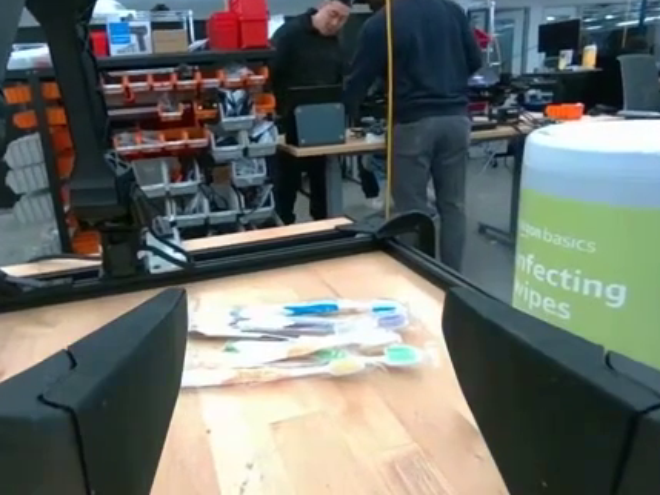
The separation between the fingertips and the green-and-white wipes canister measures 217mm.
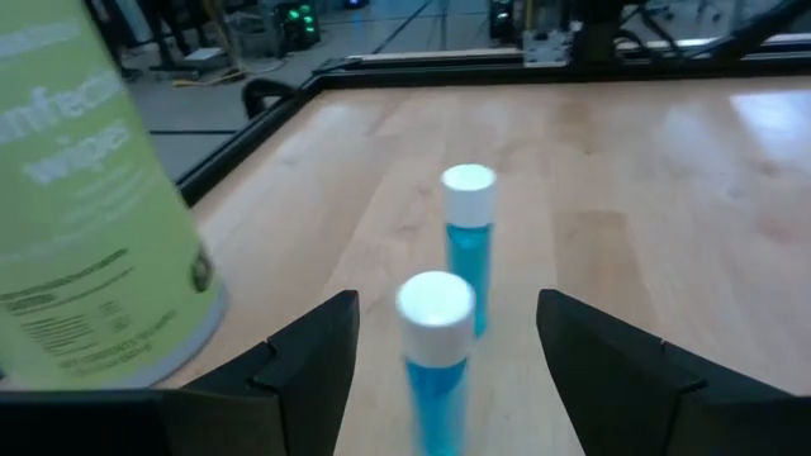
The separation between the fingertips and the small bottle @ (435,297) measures 12mm.
